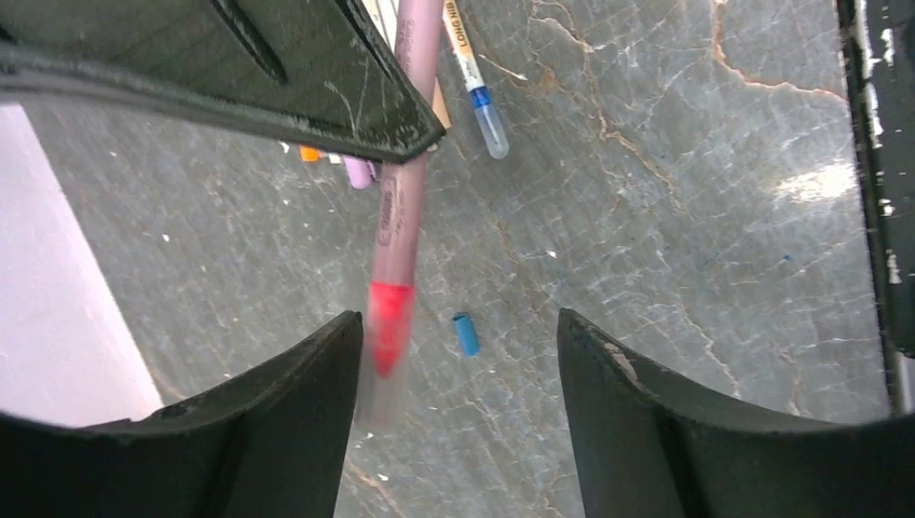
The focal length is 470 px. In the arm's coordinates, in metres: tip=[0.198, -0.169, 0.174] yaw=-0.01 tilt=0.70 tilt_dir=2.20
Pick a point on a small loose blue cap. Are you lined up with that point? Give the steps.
Small loose blue cap: pixel (465, 334)
Where the gripper would land if it went straight down: (458, 318)
Gap right in the image ≈ -0.076 m
Gap up in the image ≈ -0.097 m
Image right, in the arm's axes = (cos(yaw), sin(yaw)) = (cos(-0.01), sin(-0.01)) = (1.000, -0.010)
Image up, in the arm's axes = (-sin(yaw), cos(yaw)) = (0.010, 1.000)
Move = gap right * image right + gap up * image up = -0.076 * (1.000, -0.010) + (-0.097) * (0.010, 1.000) = (-0.077, -0.096) m
New position = tip + move = (0.198, -0.169) + (-0.077, -0.096) = (0.121, -0.265) m
Distance to move = sqrt((-0.077)^2 + (-0.096)^2) = 0.123 m
Lined up (within 0.02 m)? 0.123 >= 0.02, so no
